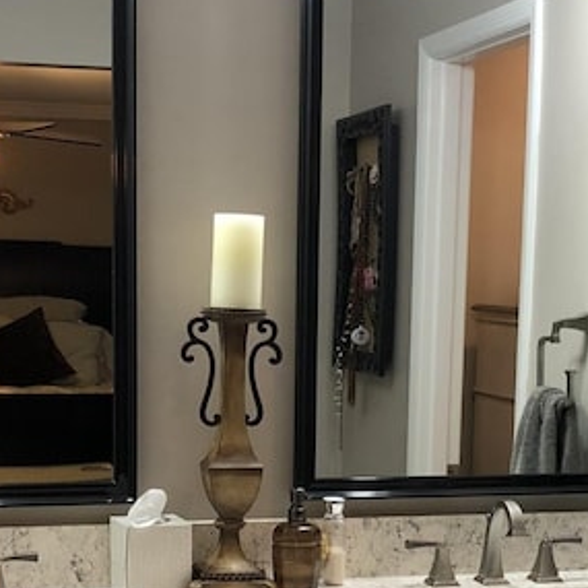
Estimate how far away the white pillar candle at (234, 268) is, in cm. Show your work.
Edges: (239, 212), (235, 310)
Actual size ~ 16.3 cm
Size in pixels = sqrt((239 - 235)**2 + (310 - 212)**2) = 98 px
Focal length ~ 1460 px
Distance = focal length * actual size / size in pixels = 1460 * 16.3 / 98 = 242.8 cm
